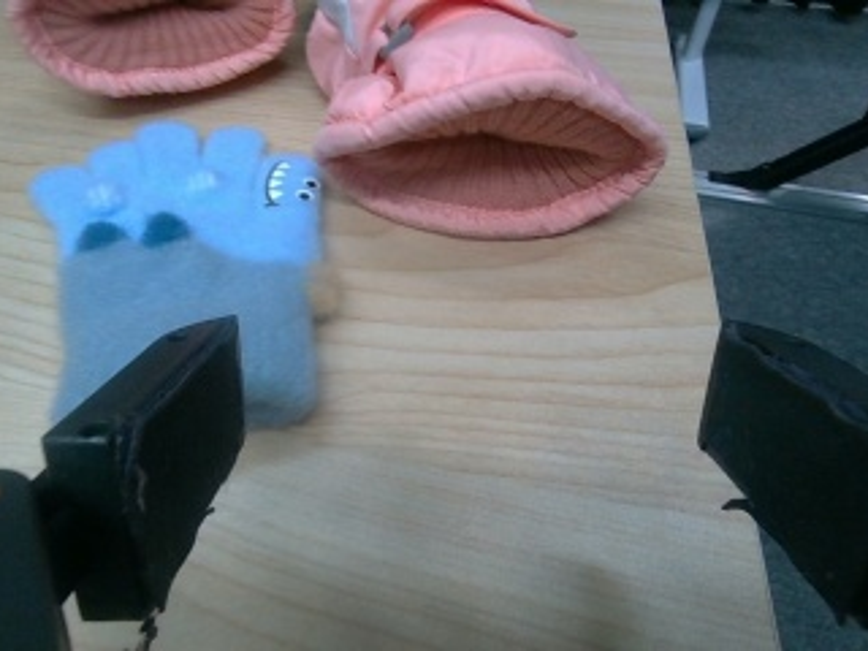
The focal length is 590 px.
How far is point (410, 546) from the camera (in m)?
0.119
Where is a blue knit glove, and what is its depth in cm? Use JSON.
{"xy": [185, 221], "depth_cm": 16.9}
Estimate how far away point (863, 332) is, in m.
0.957
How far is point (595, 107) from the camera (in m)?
0.152
